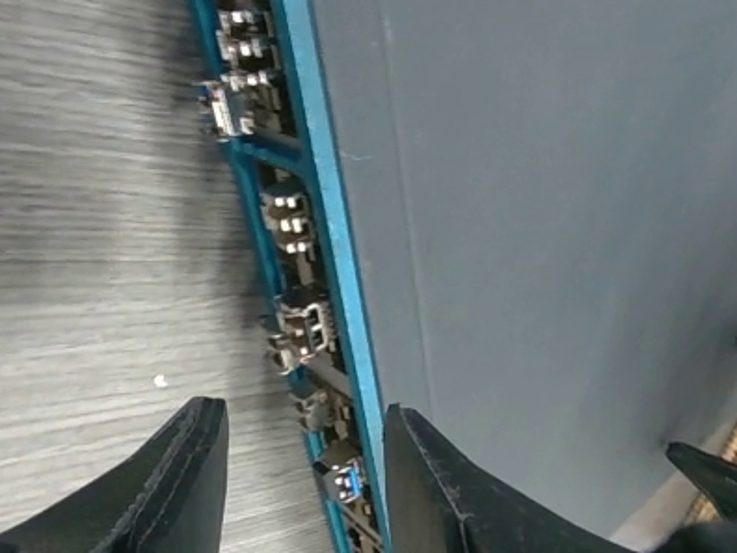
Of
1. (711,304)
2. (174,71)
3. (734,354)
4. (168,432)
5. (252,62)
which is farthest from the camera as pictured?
(734,354)

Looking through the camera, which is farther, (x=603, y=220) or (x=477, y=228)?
(x=603, y=220)

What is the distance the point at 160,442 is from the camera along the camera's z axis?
11.2 cm

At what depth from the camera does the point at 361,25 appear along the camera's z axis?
0.472ft

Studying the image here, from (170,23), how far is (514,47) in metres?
0.079

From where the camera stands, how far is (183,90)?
0.170 m

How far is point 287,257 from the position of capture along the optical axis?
0.611 feet

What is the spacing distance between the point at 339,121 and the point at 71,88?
58mm

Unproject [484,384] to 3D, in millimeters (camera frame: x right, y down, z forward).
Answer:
(34, 32, 218)

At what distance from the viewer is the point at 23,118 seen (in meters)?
0.148

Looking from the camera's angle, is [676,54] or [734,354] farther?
[734,354]

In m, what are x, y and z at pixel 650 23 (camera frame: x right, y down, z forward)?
(0.077, -0.069, 0.210)

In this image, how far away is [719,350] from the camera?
1.107ft

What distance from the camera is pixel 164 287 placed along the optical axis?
0.184 meters

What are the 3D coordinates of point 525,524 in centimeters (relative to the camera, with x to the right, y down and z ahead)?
(1.8, 2.9, 8.4)

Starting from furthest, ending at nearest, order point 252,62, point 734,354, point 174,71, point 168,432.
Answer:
point 734,354 > point 174,71 > point 252,62 > point 168,432

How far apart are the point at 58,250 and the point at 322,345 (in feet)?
0.216

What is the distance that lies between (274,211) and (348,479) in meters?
0.083

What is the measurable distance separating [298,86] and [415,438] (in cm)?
6.9

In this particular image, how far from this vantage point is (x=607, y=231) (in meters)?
0.234

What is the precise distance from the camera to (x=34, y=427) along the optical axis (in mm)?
172

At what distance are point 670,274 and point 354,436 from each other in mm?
143

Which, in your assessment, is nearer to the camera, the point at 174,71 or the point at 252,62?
the point at 252,62
